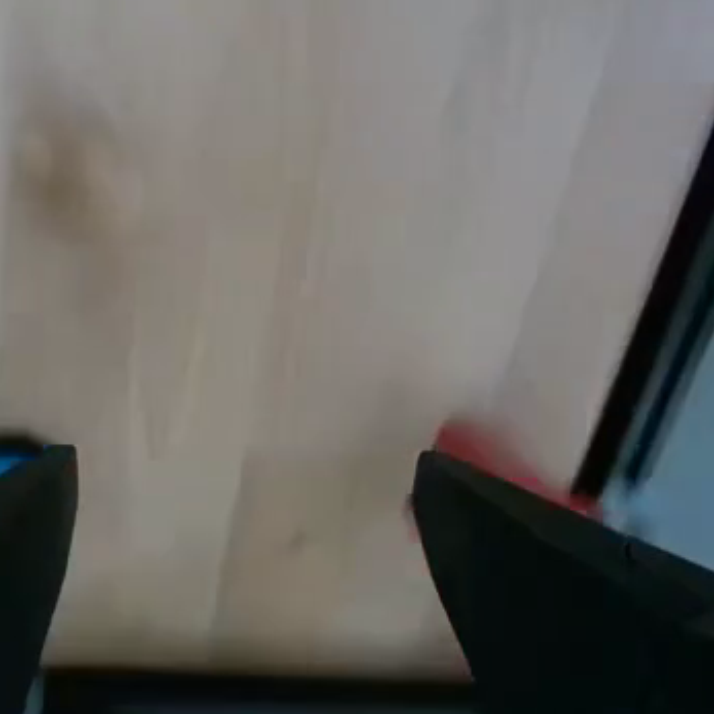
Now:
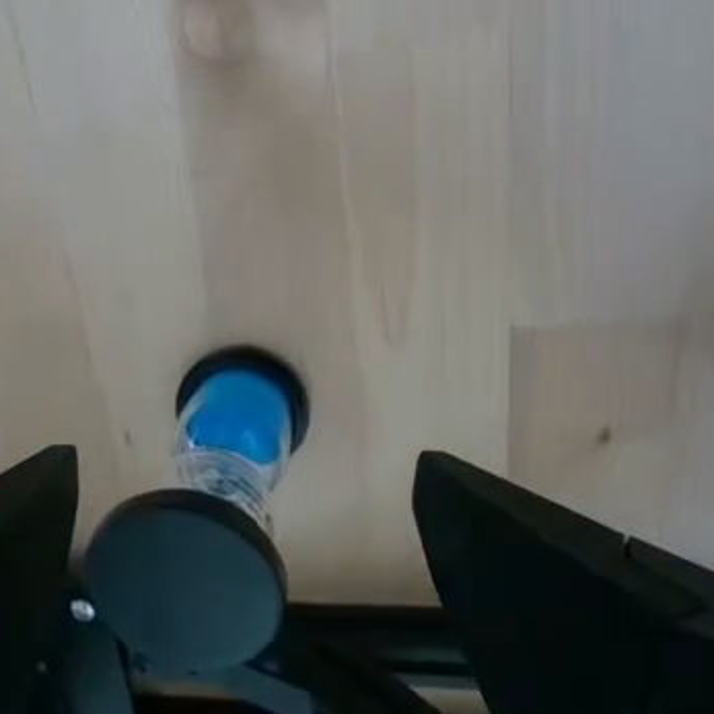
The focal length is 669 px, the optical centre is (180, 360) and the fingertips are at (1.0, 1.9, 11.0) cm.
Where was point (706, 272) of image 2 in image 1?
[377, 430]
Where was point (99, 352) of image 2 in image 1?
out of view
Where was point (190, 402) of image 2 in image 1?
out of view
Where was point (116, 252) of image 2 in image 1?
out of view
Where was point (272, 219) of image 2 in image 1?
[68, 331]
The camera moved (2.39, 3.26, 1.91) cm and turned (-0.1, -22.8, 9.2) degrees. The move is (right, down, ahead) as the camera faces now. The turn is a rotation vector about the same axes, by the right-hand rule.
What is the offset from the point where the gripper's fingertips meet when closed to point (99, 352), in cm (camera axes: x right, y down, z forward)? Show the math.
In image 1: out of view, so can't triangulate
Depth by eye: about 24.2 cm
Right of the camera = (x - centre x) * depth / focal length = (99 - 180) * 24.2 / 669 = -2.9 cm
Down from the camera = (y - centre y) * depth / focal length = (352 - 360) * 24.2 / 669 = -0.3 cm
From the fingertips = (right, down, depth) - fingertips = (-2.9, -0.3, 24.2) - (1.0, 1.9, 11.0) = (-3.9, -2.2, 13.2) cm
Between the fingers? no
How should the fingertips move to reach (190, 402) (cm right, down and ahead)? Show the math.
In image 1: out of view, so can't triangulate
Depth by eye: about 22.3 cm
Right of the camera = (x - centre x) * depth / focal length = (190 - 180) * 22.3 / 669 = 0.3 cm
Down from the camera = (y - centre y) * depth / focal length = (402 - 360) * 22.3 / 669 = 1.4 cm
From the fingertips = (right, down, depth) - fingertips = (0.3, 1.4, 22.3) - (1.0, 1.9, 11.0) = (-0.7, -0.5, 11.3) cm
Between the fingers? no
